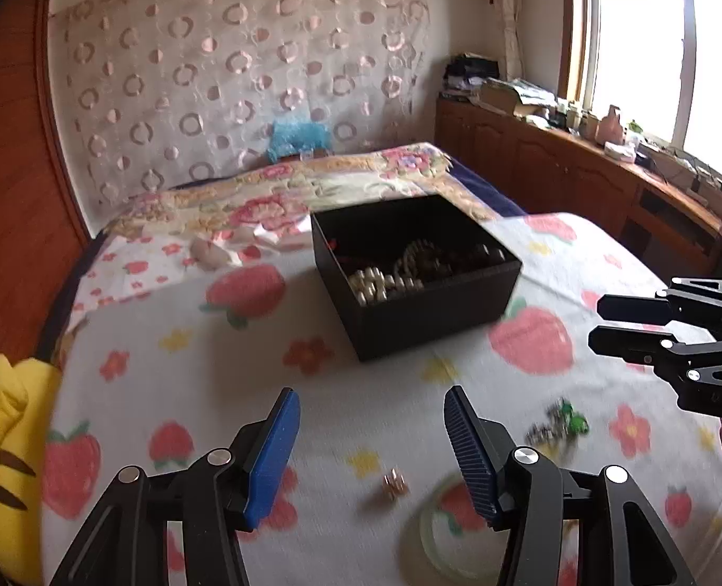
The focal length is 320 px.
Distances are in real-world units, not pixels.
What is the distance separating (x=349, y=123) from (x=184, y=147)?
104.3 cm

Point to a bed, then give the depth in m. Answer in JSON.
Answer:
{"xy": [294, 191], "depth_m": 1.132}

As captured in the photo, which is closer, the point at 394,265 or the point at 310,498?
the point at 310,498

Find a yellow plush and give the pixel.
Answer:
[5, 460]

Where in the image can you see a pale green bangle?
(428,539)

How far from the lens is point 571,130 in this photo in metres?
1.323

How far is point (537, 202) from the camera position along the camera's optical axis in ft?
4.725

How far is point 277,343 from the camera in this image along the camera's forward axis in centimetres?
23.4

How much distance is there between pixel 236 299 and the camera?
27.4cm

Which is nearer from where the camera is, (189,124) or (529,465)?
(529,465)

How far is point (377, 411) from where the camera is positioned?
19.1cm

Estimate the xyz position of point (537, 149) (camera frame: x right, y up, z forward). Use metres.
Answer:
(0.868, 0.734, 1.327)

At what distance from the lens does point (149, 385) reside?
20.2 centimetres

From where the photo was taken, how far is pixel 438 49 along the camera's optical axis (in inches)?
66.50

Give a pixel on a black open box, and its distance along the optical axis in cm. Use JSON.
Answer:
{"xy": [425, 296], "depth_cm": 19.5}

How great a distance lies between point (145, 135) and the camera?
1447 millimetres

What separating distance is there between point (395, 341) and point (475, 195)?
103.7 centimetres

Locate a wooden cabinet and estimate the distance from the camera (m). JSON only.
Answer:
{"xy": [558, 160], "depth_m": 1.225}

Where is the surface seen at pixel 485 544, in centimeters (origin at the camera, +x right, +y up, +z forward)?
(6.5, -13.1, 12.2)

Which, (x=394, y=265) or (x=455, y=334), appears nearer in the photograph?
(x=455, y=334)

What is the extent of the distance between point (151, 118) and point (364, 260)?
1.939 metres

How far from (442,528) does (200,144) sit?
2086 mm
